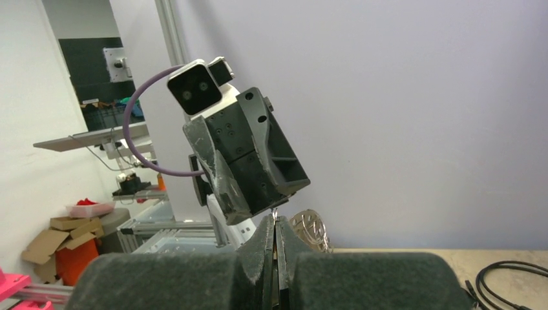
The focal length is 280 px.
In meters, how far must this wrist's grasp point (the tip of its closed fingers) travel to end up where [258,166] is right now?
0.101

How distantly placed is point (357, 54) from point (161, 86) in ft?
2.087

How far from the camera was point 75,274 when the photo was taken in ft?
6.753

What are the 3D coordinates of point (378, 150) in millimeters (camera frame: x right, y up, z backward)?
(232, 19, -655)

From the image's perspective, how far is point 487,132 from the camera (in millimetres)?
576

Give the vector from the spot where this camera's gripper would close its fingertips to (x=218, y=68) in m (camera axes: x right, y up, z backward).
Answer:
(-0.058, 0.116, -0.129)

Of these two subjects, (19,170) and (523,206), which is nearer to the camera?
(523,206)

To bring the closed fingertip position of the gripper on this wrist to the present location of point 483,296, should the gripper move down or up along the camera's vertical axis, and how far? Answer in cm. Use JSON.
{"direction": "down", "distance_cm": 22.0}

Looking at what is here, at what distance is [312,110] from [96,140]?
897 mm

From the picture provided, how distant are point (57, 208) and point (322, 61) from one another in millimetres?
2597

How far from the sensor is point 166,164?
3.407 ft

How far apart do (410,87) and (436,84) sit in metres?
0.051

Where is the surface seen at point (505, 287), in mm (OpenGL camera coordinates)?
(415, -237, -510)

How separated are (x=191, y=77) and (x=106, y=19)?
10.621 feet

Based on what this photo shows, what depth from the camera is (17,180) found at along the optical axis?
2046mm

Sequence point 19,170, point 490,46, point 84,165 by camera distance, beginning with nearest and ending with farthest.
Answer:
point 490,46 → point 19,170 → point 84,165

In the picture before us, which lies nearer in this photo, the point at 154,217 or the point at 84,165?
the point at 154,217

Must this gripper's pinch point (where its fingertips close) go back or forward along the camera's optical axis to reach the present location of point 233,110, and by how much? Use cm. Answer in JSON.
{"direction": "forward", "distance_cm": 10.9}

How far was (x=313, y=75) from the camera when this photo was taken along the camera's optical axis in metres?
0.650

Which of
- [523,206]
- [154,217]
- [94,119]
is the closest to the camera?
[523,206]

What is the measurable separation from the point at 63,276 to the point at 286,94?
92.85 inches

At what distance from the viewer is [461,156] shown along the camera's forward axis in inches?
23.80

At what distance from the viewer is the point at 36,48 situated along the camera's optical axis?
2220mm

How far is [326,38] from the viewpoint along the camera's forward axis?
0.620 meters

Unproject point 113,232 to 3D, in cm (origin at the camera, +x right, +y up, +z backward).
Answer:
(-138.3, -61.7, -232.1)

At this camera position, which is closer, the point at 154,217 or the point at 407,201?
the point at 407,201

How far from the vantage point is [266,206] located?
0.241 m
